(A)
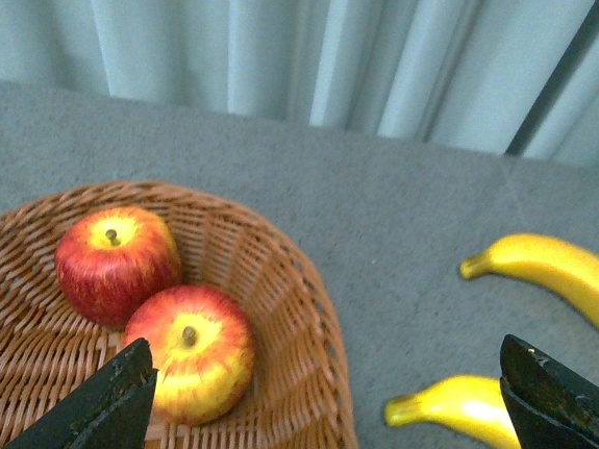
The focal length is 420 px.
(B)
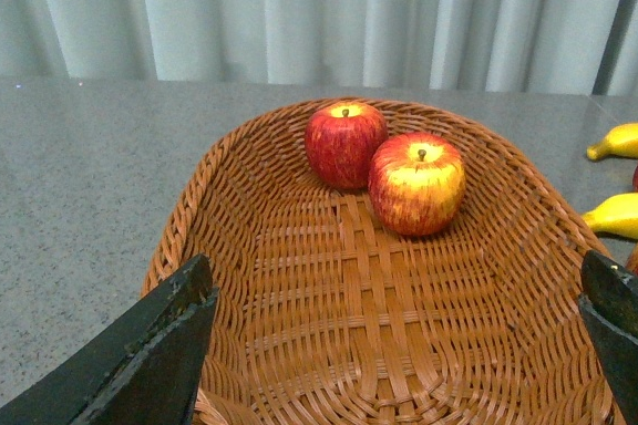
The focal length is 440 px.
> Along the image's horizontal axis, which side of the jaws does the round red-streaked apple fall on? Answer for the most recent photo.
right
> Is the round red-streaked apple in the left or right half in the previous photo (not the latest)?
left
